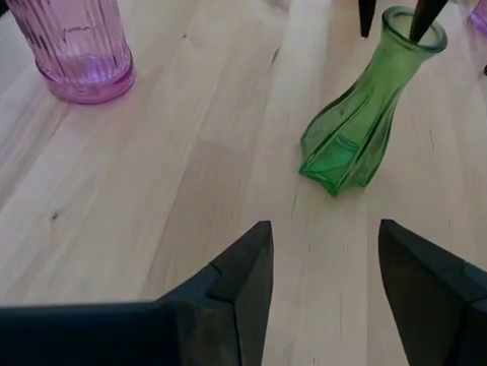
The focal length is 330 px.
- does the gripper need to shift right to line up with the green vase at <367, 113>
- Yes
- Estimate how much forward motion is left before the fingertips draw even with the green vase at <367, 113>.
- About 11.2 cm along the axis.
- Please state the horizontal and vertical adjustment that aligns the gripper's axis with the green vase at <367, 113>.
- The gripper should go 3.7 cm right and 2.4 cm up.
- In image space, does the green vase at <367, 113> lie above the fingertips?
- Yes.
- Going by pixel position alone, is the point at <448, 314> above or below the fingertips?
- In the picture, the point at <448, 314> is below the fingertips.
